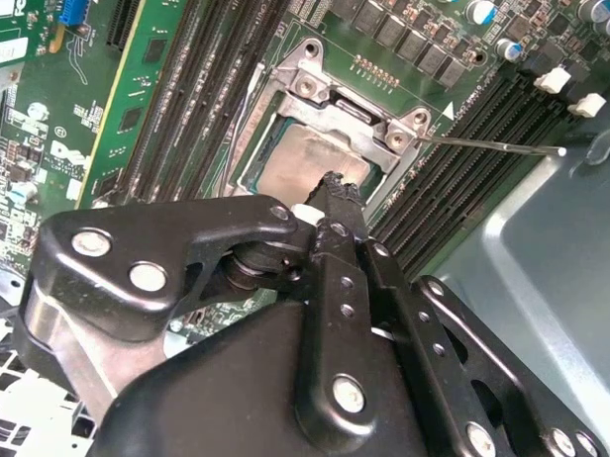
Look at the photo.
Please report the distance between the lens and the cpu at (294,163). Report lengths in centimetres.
About 17.8 cm from the camera.
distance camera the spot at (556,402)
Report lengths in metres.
Maybe 0.090 m.
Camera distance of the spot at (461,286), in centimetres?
The spot at (461,286) sits about 19.9 cm away.
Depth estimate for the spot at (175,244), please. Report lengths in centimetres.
Around 8.0 cm.
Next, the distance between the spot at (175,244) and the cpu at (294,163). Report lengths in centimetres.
It comes to 10.6 cm.
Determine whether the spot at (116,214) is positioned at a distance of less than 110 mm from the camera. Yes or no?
yes
